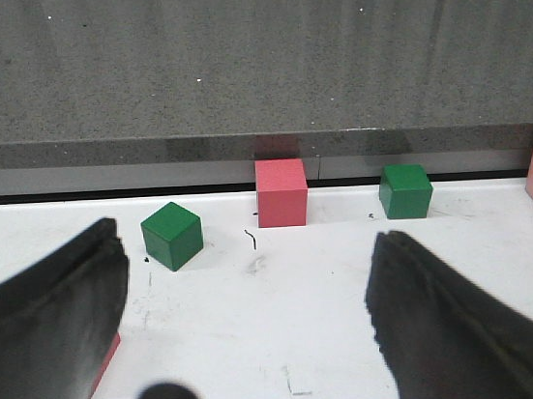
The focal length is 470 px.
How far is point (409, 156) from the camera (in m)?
0.62
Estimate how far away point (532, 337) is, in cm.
7.0
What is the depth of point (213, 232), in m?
0.58
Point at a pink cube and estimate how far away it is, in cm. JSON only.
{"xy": [281, 177], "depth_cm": 56.8}
